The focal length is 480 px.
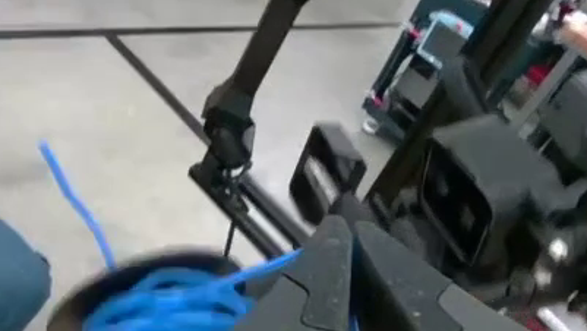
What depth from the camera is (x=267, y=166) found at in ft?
6.787

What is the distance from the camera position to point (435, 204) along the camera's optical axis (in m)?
0.200

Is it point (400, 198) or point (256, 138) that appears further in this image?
point (256, 138)

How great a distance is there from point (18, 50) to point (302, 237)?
1.929 metres

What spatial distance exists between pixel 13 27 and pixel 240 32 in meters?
1.296

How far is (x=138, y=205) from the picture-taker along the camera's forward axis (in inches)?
65.37

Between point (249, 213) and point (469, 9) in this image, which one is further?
point (469, 9)

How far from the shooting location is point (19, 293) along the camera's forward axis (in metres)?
0.712

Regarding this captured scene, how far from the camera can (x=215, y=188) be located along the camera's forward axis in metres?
0.726

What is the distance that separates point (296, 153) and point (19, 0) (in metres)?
1.604

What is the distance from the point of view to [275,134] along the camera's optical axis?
228.2 cm

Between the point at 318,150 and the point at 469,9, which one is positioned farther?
the point at 469,9

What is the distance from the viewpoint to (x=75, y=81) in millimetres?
2060

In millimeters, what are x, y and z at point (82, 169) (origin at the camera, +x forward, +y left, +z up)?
(1697, 746, -12)

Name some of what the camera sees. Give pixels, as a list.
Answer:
- blue coil (180, 302)

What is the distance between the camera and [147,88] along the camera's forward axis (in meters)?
2.215

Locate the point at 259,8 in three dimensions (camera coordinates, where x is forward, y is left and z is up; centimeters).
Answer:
(346.1, 24.3, 115.5)

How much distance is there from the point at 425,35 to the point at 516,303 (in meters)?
2.188
